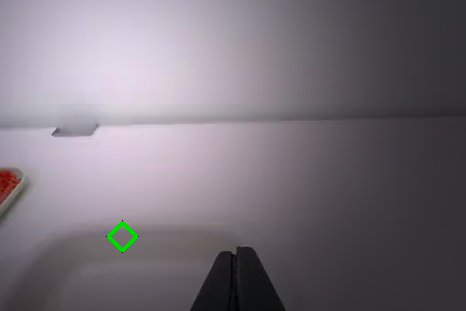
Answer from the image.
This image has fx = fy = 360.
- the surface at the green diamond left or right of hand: left
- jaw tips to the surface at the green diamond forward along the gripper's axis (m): 0.187
